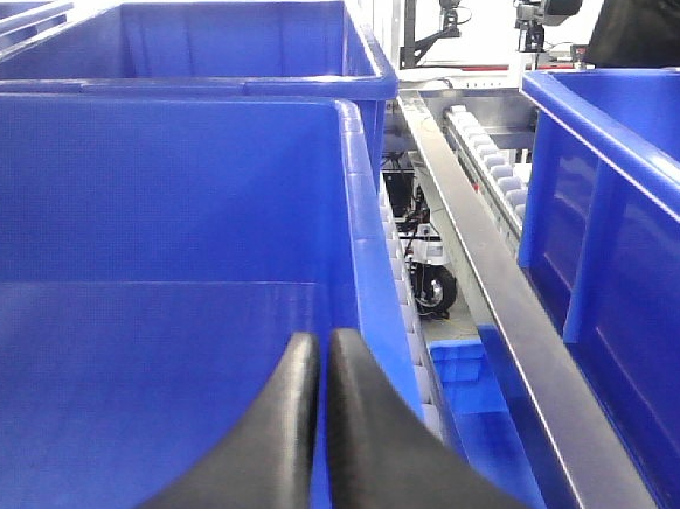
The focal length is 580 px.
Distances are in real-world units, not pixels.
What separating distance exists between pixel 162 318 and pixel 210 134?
0.480ft

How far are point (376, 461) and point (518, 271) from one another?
15.64 inches

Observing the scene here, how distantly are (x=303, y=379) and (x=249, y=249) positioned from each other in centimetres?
38.1

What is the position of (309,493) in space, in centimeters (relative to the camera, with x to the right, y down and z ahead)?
(-0.3, 2.6, 6.5)

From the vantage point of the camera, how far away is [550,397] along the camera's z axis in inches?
13.14

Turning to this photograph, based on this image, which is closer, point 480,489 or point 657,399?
point 480,489

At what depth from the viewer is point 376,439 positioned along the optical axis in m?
0.078

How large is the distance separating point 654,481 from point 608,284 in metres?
0.116

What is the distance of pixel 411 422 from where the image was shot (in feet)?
0.275

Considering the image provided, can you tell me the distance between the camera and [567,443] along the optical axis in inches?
12.03

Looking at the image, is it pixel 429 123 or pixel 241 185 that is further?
pixel 429 123

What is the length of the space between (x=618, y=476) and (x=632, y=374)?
0.292 ft

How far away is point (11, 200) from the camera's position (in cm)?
43.9

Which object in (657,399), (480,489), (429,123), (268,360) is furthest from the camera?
(429,123)

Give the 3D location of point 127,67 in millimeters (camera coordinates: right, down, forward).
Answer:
(-303, -268, 807)

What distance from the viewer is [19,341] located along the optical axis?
42.3cm

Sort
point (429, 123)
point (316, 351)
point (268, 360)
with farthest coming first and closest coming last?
point (429, 123) → point (268, 360) → point (316, 351)

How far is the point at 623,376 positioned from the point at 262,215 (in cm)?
27.3

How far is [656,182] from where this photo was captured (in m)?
0.283

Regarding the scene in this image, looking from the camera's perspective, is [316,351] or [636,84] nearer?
[316,351]

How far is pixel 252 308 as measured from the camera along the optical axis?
45.5 centimetres

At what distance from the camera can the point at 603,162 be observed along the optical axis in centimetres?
34.6

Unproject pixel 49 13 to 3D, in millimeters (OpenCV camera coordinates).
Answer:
(-411, -342, 796)
